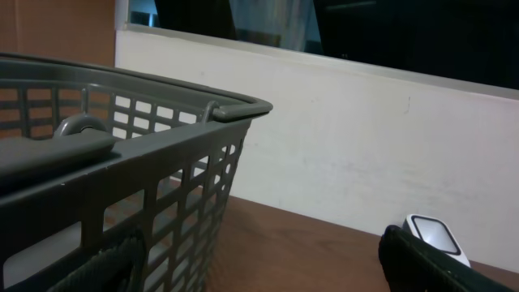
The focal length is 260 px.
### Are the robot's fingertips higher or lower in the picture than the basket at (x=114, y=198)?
lower

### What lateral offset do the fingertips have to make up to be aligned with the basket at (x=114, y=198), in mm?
left: 49 mm

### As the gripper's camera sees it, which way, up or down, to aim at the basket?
up

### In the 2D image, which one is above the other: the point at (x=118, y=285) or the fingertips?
the fingertips

